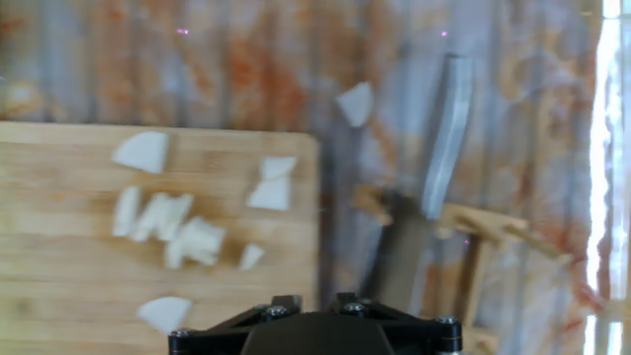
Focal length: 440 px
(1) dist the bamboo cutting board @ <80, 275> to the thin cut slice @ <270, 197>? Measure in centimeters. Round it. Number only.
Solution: 19
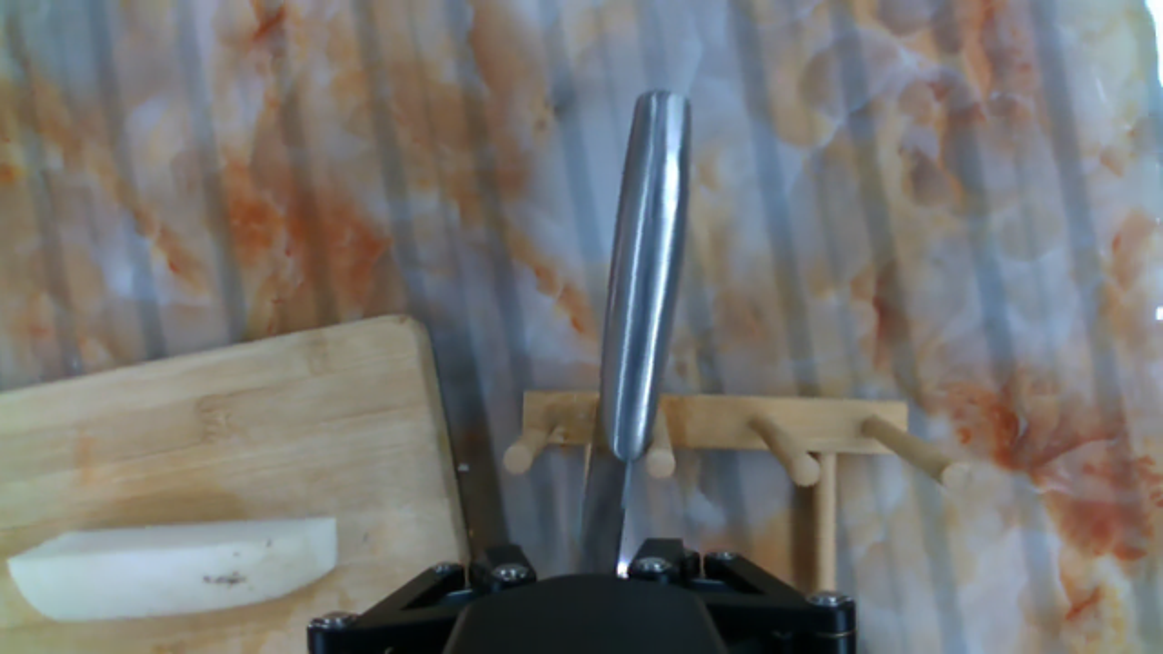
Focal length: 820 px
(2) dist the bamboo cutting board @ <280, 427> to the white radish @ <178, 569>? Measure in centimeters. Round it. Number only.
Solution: 7
